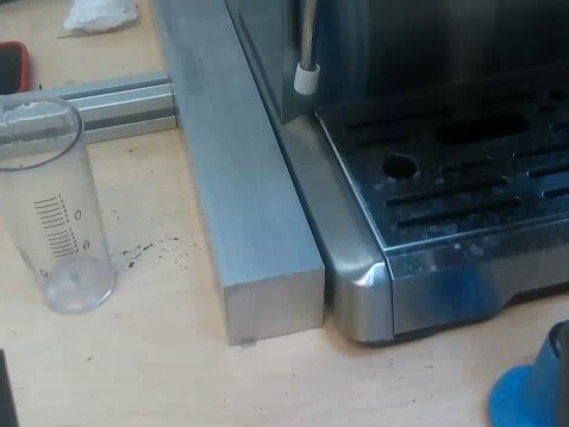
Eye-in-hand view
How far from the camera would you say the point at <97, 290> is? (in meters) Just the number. 0.383
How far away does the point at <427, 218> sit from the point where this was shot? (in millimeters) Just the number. 356
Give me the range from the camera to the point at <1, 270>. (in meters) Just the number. 0.408
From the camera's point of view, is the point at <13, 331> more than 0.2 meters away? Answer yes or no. Yes
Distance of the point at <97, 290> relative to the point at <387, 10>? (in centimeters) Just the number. 21.3
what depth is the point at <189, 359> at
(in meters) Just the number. 0.366
